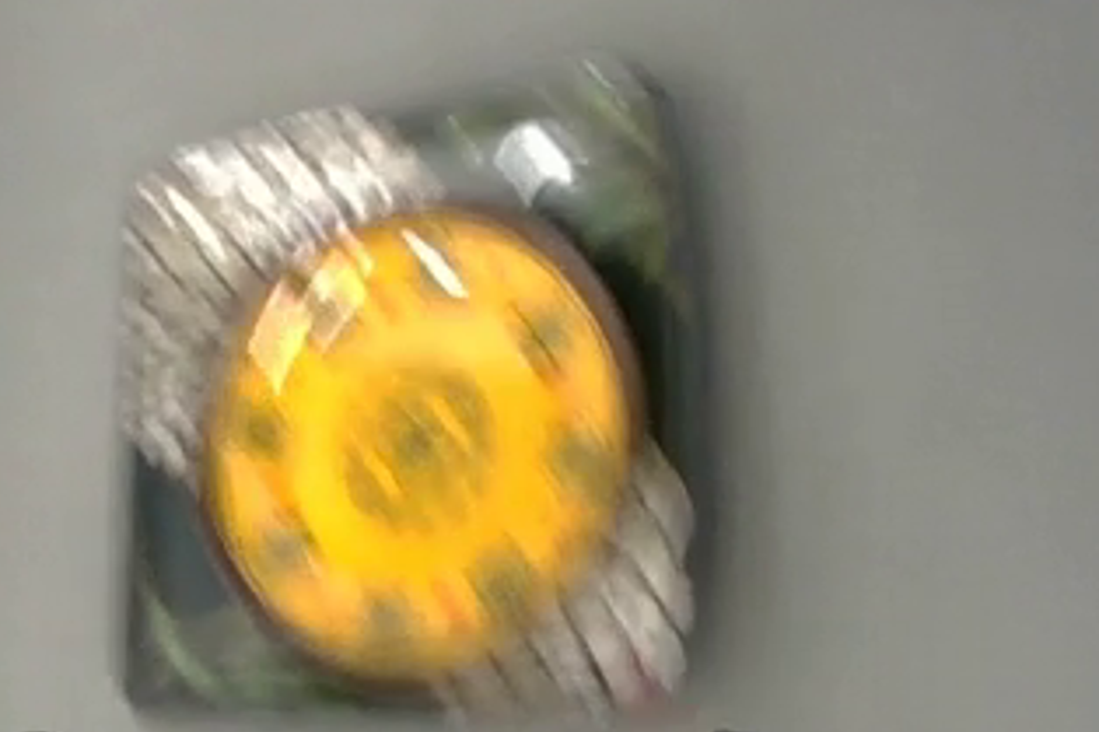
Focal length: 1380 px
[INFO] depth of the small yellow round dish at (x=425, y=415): 17.0 inches.
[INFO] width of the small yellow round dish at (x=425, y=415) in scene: 5.8 inches.
